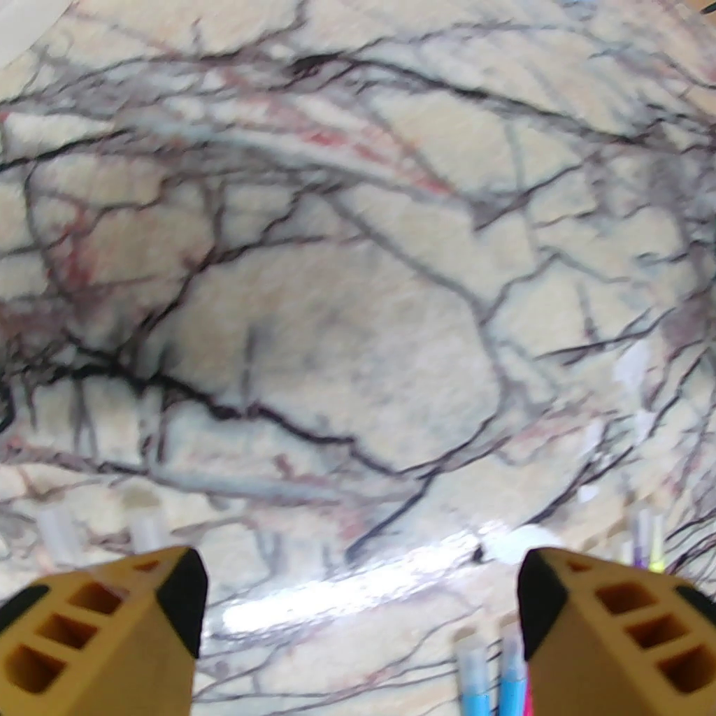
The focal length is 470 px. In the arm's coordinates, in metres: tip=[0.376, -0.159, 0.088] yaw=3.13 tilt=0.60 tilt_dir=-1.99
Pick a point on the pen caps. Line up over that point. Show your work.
Pen caps: at (468, 645)
Spot straight below the gripper: (283, 481)
Error right in the image ≈ 0.085 m
Error up in the image ≈ -0.095 m
Image right, in the arm's axes = (cos(yaw), sin(yaw)) = (cos(3.13), sin(3.13)) = (-1.000, 0.012)
Image up, in the arm's axes = (-sin(yaw), cos(yaw)) = (-0.012, -1.000)
Move = error right × image right + error up × image up = 0.085 × (-1.000, 0.012) + (-0.095) × (-0.012, -1.000) = (-0.084, 0.096) m
Target = tip + move = (0.376, -0.159) + (-0.084, 0.096) = (0.292, -0.063) m
Length of the move = √((-0.084)² + 0.096²) = 0.128 m
Already lined up (within 0.02 m)? 0.128 ≥ 0.02, so no
